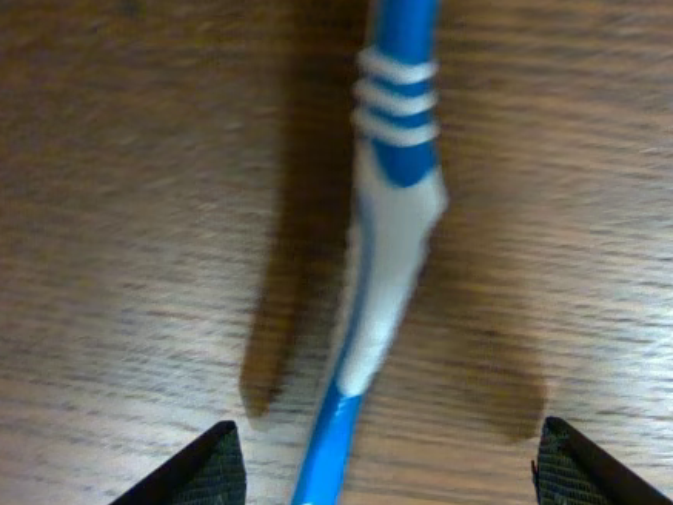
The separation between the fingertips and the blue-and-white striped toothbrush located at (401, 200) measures 5.2 centimeters.
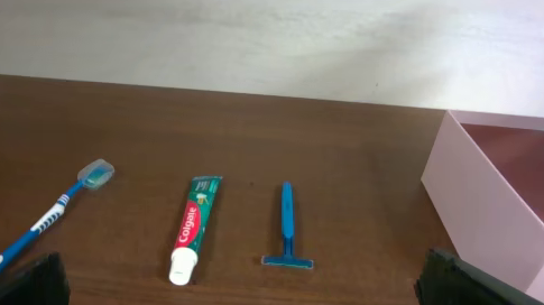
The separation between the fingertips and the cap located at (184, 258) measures 20.5 centimeters.
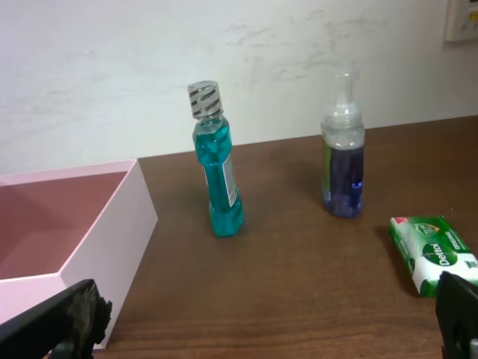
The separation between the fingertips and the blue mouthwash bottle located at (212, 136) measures 24.8 centimeters.
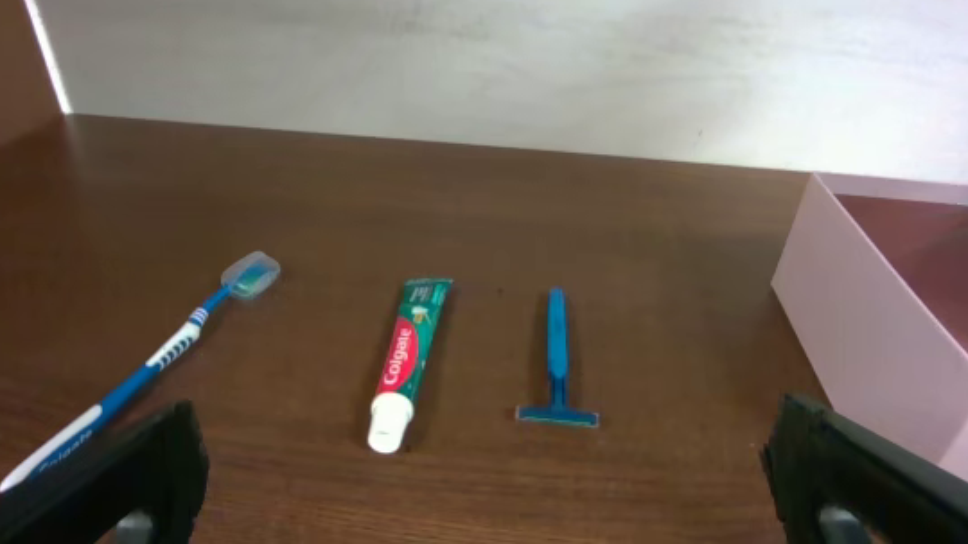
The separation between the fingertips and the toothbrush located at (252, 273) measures 33.6 centimeters.
